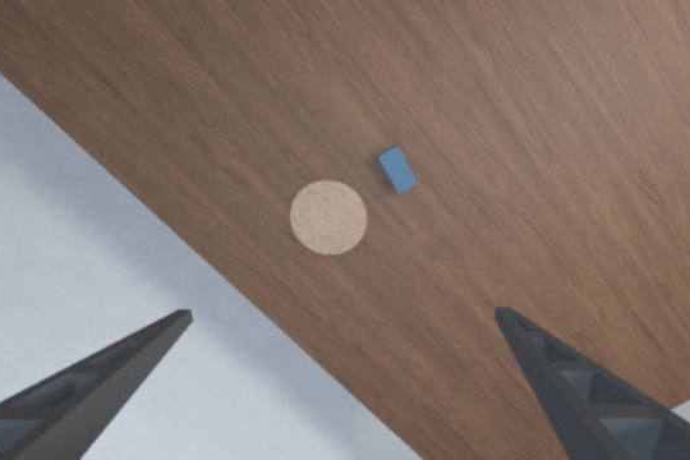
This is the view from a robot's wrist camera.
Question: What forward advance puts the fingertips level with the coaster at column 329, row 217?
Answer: 0.296 m

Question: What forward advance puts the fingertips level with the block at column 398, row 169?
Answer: 0.282 m

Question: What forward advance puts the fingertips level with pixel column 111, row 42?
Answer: 0.304 m

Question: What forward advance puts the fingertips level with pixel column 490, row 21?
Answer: 0.301 m

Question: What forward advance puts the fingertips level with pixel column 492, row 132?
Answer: 0.300 m

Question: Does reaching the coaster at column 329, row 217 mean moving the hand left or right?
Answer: left

